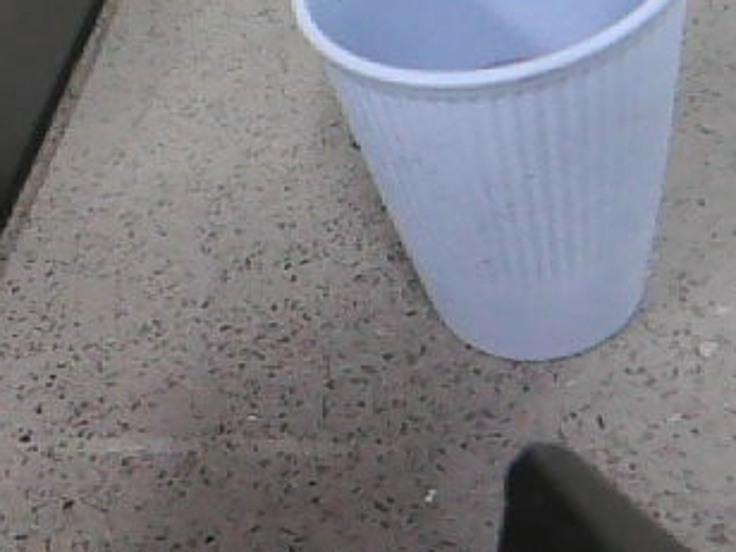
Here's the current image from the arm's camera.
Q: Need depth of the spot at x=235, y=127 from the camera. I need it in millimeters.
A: approximately 398 mm
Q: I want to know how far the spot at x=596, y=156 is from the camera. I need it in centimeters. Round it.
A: approximately 24 cm
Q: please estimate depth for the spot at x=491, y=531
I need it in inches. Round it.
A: approximately 11 in
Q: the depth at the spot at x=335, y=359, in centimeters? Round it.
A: approximately 32 cm
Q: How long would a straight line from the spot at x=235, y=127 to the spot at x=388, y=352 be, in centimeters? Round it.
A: approximately 12 cm
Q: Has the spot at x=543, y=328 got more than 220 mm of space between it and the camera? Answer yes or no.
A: yes
